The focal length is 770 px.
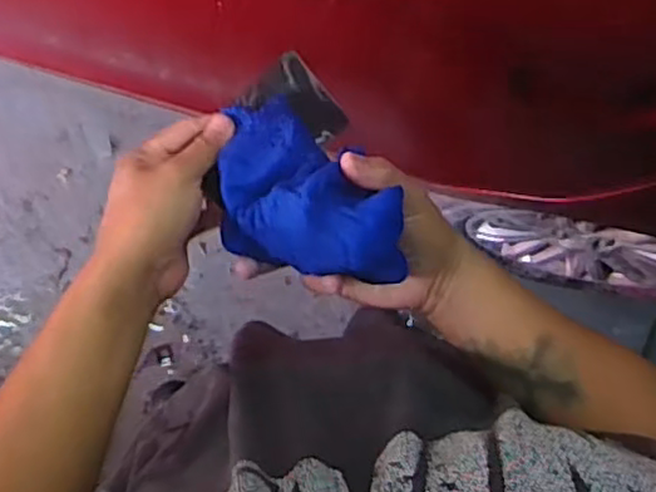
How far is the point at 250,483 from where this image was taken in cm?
35.4

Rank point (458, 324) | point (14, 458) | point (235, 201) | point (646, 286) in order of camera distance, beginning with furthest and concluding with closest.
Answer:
point (646, 286) → point (458, 324) → point (235, 201) → point (14, 458)

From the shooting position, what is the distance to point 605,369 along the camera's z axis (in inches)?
20.84

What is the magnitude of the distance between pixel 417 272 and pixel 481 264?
4.6 centimetres

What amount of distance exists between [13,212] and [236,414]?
46.72 inches

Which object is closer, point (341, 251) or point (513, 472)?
point (513, 472)

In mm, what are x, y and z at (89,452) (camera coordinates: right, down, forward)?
(-149, 129, 485)

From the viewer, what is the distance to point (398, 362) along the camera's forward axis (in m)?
0.531

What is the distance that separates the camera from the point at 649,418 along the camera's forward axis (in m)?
0.517

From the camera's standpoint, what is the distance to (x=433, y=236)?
0.537 meters

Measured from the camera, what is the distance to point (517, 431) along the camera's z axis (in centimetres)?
37.4

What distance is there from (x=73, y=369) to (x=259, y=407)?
123 millimetres

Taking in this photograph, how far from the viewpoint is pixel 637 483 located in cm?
32.4

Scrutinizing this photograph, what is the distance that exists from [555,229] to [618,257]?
16.4 centimetres

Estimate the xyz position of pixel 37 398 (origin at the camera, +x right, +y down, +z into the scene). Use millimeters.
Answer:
(-175, 92, 465)

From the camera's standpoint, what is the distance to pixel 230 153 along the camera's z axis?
532 mm

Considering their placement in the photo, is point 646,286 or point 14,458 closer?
point 14,458

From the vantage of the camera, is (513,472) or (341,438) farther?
(341,438)

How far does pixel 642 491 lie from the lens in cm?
31.9

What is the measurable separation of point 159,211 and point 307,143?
0.111 metres

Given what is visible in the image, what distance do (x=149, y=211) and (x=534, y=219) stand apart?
881mm

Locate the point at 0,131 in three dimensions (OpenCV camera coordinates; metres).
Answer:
(-0.630, -0.221, 1.490)

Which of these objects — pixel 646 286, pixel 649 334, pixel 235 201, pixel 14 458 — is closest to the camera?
pixel 14 458
